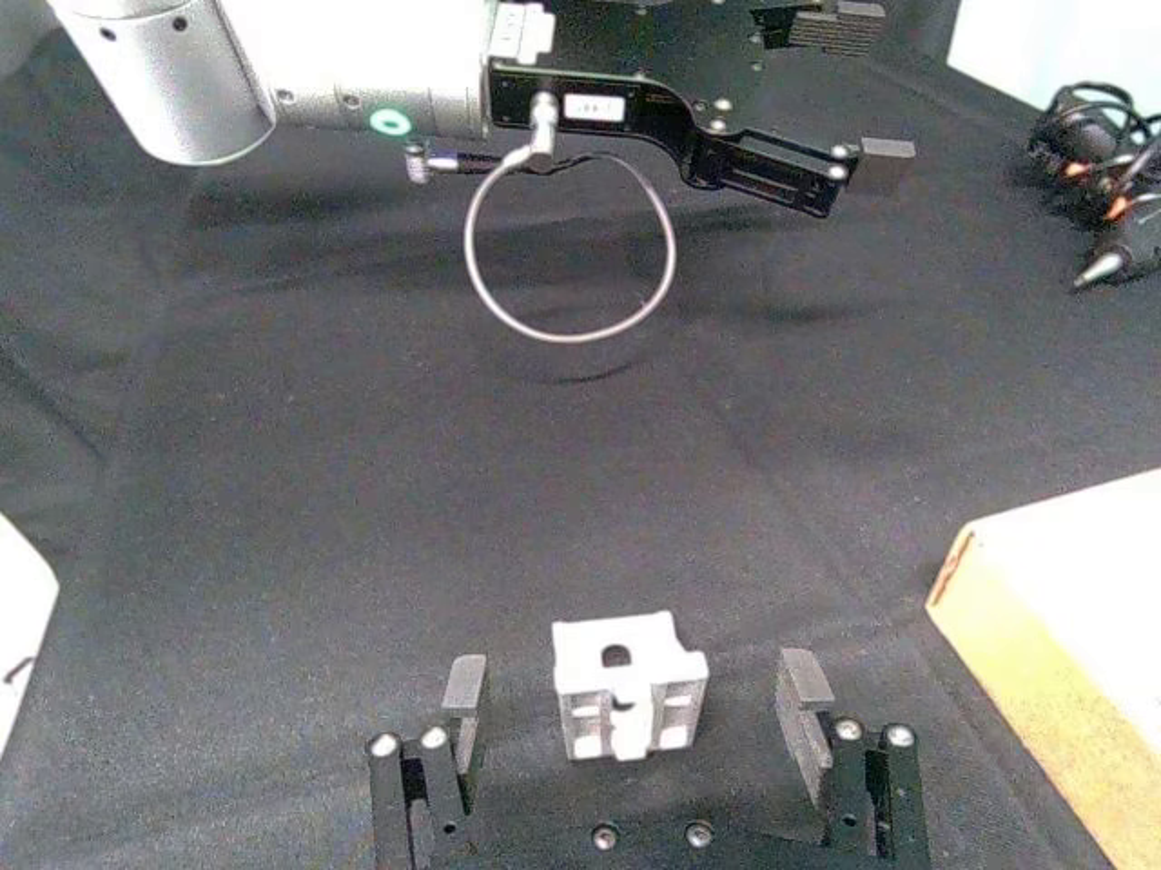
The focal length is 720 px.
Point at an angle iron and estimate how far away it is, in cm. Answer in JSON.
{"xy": [630, 687], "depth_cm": 16.3}
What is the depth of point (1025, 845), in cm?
17.2
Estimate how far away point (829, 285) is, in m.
0.354
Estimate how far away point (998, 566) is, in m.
0.185
